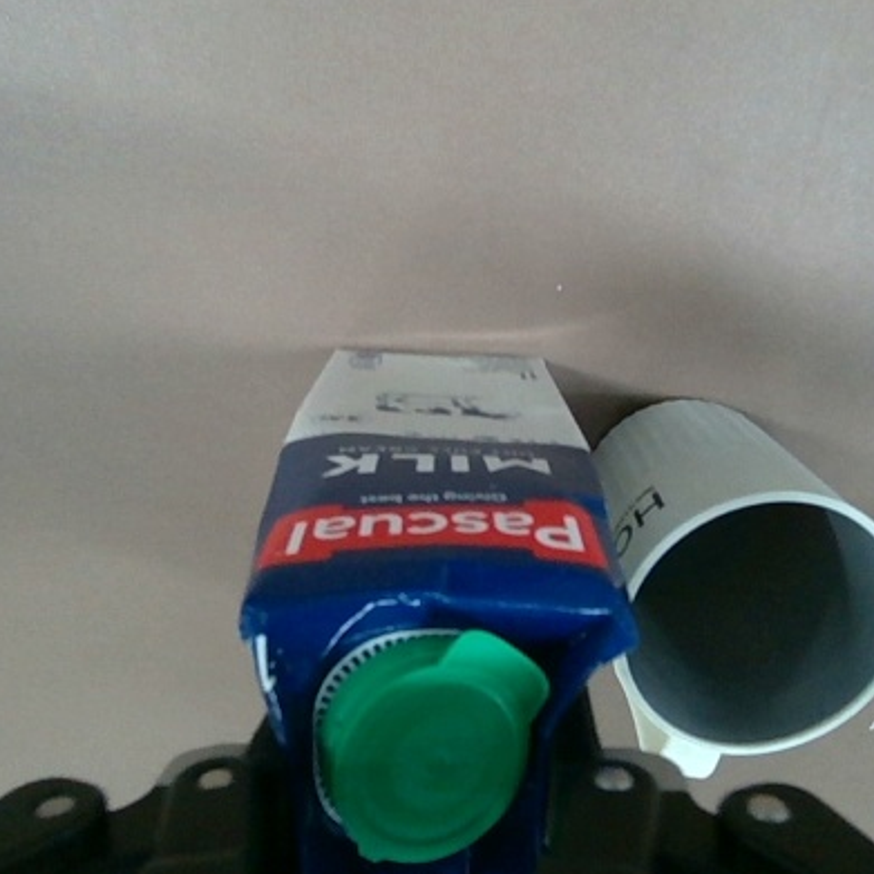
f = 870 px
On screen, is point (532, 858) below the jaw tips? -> Yes.
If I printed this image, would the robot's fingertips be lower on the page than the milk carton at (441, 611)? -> Yes.
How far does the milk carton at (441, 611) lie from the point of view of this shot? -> 12.2 cm.
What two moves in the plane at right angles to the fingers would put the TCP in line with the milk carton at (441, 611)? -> 0.4 cm to the right / 3.8 cm up.
